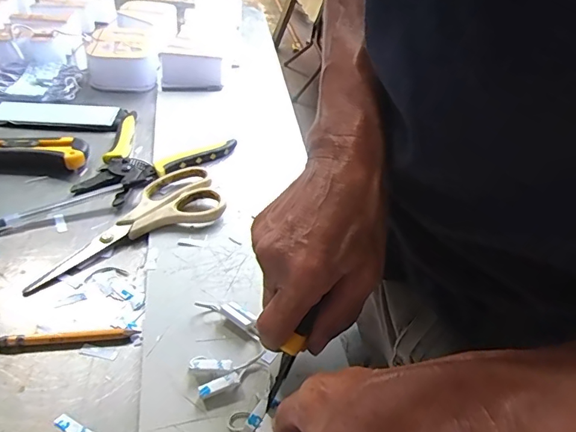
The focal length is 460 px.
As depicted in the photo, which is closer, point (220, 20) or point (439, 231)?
point (439, 231)

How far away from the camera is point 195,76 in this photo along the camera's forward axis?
63.2 cm

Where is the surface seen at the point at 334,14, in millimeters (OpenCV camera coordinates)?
(34, -148, 339)

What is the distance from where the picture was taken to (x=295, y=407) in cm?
23.2

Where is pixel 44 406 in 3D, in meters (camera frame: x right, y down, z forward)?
(-0.149, 0.117, 0.288)

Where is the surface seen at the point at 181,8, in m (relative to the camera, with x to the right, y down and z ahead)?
(-0.193, -0.379, 0.848)

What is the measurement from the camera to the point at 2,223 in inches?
15.76

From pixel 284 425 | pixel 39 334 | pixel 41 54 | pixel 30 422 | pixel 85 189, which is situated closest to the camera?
pixel 284 425

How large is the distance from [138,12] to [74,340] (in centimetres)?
60.7

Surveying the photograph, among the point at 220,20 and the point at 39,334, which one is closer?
the point at 39,334

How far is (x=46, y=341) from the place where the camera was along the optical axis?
317 millimetres

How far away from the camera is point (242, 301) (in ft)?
1.184

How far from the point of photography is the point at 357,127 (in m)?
0.290

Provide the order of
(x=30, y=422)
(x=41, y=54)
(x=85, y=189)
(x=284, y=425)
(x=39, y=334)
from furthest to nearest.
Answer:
(x=41, y=54) > (x=85, y=189) > (x=39, y=334) > (x=30, y=422) > (x=284, y=425)

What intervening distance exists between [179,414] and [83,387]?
0.066 m

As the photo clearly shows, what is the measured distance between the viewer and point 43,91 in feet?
1.902

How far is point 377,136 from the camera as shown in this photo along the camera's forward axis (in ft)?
0.934

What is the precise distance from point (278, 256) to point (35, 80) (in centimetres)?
50.0

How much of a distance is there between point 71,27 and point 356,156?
1.970 ft

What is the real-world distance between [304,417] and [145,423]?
11.5 centimetres

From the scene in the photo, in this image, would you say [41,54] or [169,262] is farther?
[41,54]

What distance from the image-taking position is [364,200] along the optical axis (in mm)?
274

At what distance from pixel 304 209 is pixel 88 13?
68.4 cm
